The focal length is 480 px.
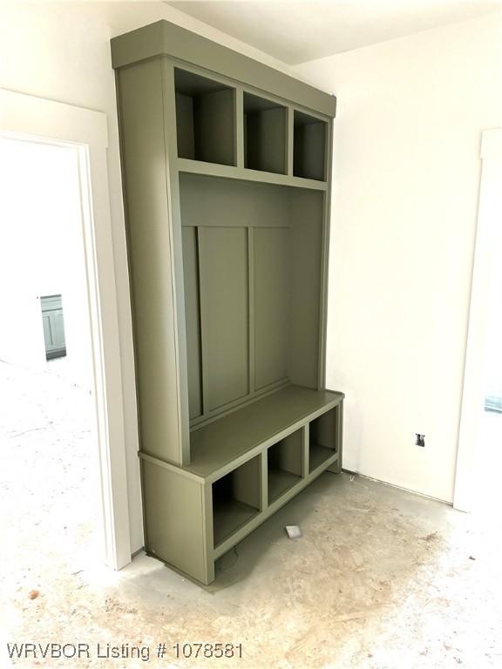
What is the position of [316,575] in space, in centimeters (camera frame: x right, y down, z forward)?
(34, 124, 246)

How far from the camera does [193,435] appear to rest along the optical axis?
8.85ft

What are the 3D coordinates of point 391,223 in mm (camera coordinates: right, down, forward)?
(890, -703, 3031)

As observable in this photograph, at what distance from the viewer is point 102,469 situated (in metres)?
2.42

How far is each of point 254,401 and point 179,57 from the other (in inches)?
79.4

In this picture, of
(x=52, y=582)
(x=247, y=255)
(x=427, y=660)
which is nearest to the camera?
(x=427, y=660)

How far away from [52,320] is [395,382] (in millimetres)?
4600

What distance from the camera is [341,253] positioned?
328cm

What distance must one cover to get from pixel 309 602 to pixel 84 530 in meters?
1.37

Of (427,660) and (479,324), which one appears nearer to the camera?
(427,660)

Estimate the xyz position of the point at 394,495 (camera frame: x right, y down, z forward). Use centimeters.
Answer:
(95, 107, 319)

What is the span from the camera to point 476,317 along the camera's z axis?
2.79 metres

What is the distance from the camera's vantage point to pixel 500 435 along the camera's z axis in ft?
13.4

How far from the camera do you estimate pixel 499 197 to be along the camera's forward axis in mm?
2643

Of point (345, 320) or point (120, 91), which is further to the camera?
point (345, 320)

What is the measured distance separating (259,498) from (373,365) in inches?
47.2

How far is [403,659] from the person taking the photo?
6.43ft

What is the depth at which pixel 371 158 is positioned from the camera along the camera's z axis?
3043mm

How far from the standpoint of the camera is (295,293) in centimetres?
343

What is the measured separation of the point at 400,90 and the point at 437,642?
289 cm

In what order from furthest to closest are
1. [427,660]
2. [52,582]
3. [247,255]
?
[247,255] → [52,582] → [427,660]

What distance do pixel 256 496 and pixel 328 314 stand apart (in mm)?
1370

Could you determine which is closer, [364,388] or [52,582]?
[52,582]
